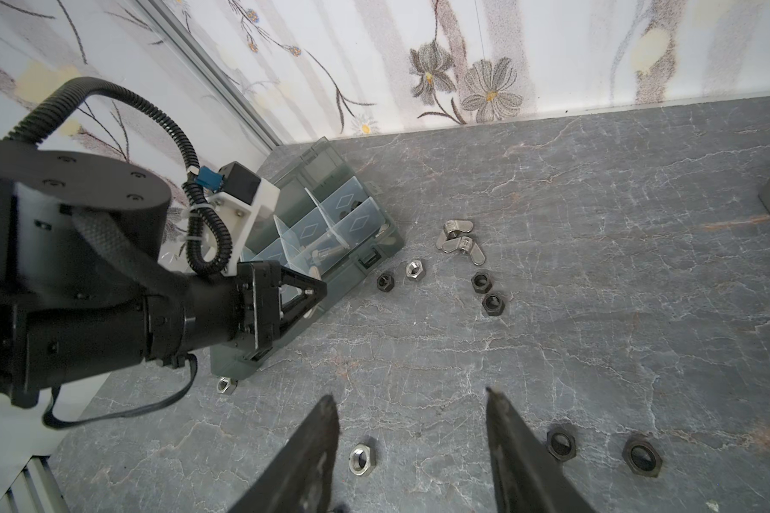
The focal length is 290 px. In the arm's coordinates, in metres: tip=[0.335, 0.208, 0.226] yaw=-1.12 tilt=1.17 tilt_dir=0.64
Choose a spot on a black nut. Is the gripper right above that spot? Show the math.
Black nut: at (561, 444)
Spot straight below the gripper: (507, 458)
Offset right in the image ~ 0.044 m
Offset up in the image ~ 0.006 m
Image right, in the arm's axes = (cos(yaw), sin(yaw)) = (cos(-1.12), sin(-1.12)) = (0.436, -0.900)
Image up, in the arm's axes = (-sin(yaw), cos(yaw)) = (0.900, 0.436)
Move = offset right * image right + offset up * image up = 0.044 * (0.436, -0.900) + 0.006 * (0.900, 0.436) = (0.025, -0.037) m
Target = tip + move = (0.335, 0.208) + (0.025, -0.037) = (0.360, 0.171) m
Length of the move = sqrt(0.025**2 + (-0.037)**2) = 0.045 m
Lined up (within 0.02 m)? 0.045 >= 0.02, so no
